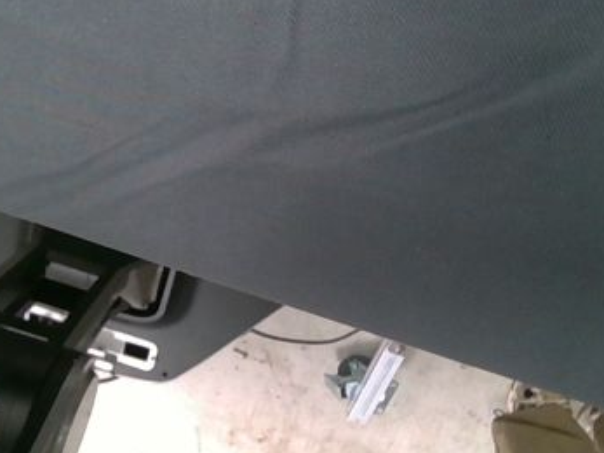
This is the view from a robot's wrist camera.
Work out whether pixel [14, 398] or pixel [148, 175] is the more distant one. Of pixel [14, 398] and pixel [148, 175], the one farther from the camera is pixel [14, 398].
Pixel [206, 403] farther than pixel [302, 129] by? The distance from the camera to pixel [206, 403] minus the distance to pixel [302, 129] comes out to 121.5 cm.
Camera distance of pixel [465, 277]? Pixel [465, 277] lies at roughly 23.1 cm from the camera.
